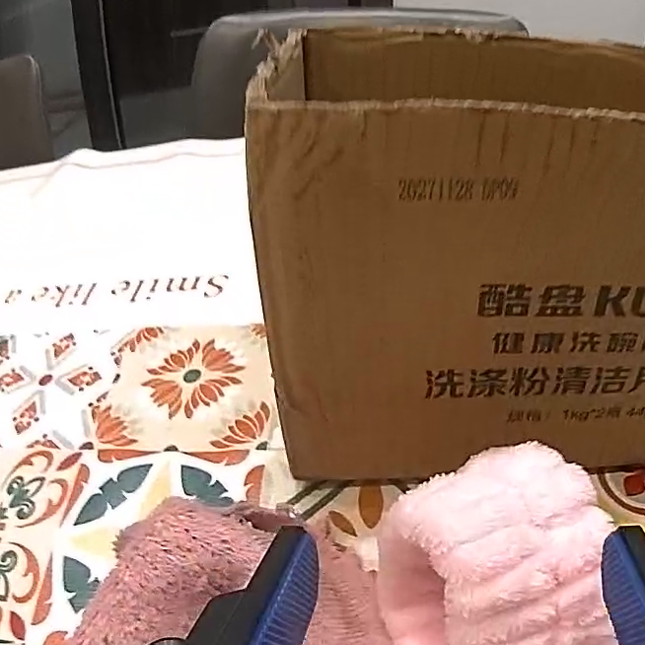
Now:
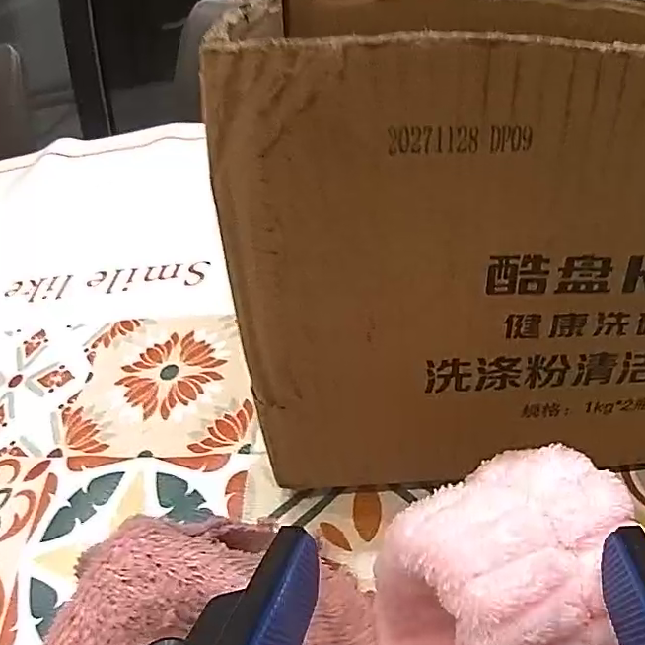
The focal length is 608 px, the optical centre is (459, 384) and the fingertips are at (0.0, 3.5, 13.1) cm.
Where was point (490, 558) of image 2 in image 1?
[475, 530]
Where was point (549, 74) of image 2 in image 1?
[532, 136]
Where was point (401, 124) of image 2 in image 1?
[410, 176]
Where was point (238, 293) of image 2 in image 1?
[268, 312]
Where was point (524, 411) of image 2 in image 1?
[509, 416]
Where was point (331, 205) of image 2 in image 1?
[351, 241]
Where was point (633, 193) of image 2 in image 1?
[602, 234]
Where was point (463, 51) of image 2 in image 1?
[461, 118]
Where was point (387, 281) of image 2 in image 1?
[395, 304]
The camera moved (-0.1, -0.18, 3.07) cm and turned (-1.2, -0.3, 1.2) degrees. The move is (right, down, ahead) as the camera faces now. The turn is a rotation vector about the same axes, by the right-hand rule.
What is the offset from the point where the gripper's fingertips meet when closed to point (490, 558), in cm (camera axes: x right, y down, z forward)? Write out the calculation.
In image 1: (475, 530)
Lens distortion: small
With the camera's turn undone = (475, 530) rotated by (1.2, 0.3, -1.2) degrees = (481, 516)
Parallax in y = 516 - 558 = -42 px
Pixels from centre = 516 - 384 = 132 px
Depth = (focal length * move down - pixels from centre * move ahead) / parallax = (608 * (-0.18) - 132 * 3.07) / (-42) = (-109.44 - 405.24) / (-42) = -514.68 / (-42) = 12.3 cm
Right of the camera = (x - centre x) * depth / focal length = (490 - 459) * 12.3 / 608 = 0.6 cm
Down from the camera = (y - centre y) * depth / focal length = (558 - 384) * 12.3 / 608 = 3.5 cm
Offset = (right, down, depth) - fingertips = (0.6, 3.5, 12.3) - (0.0, 3.5, 13.1) = (0.6, 0.0, -0.8) cm
Would the fingertips close on that exact spot? yes
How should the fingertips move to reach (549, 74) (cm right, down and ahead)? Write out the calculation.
In image 1: (532, 136)
Lens distortion: too large to triangulate
Estimated depth: about 11.9 cm
Right of the camera: about 2.0 cm
Down from the camera: about -6.7 cm
Offset = (right, down, depth) - fingertips = (2.0, -6.7, 11.9) - (0.0, 3.5, 13.1) = (2.0, -10.2, -1.2) cm
Would the fingertips close on that exact spot? no
